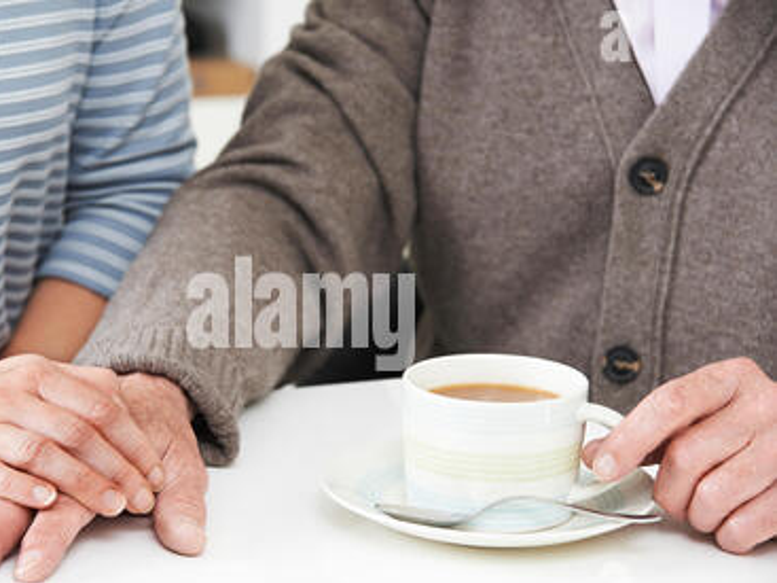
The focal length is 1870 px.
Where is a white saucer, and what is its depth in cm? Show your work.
Location: (386, 484)
Opposite edges: (322, 488), (653, 509)
Apparent size = √((653 − 322)² + (509 − 488)²) = 332 px
Physical size ≈ 16.1 cm
Depth = focal length × physical size / apparent size = 1870 × 16.1 / 332 = 90.7 cm
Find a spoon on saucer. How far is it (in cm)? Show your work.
Location: (466, 518)
Opposite edges: (377, 509), (657, 514)
Apparent size = √((657 − 377)² + (514 − 509)²) = 280 px
Physical size ≈ 12.9 cm
Depth = focal length × physical size / apparent size = 1870 × 12.9 / 280 = 86.2 cm
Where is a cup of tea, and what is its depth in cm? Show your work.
Location: (496, 435)
Opposite edges: (403, 437), (617, 425)
Apparent size = √((617 − 403)² + (437 − 425)²) = 214 px
Physical size ≈ 9.8 cm
Depth = focal length × physical size / apparent size = 1870 × 9.8 / 214 = 85.6 cm
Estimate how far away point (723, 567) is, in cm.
84.5
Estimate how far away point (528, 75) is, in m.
1.19
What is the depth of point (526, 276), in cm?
122.5
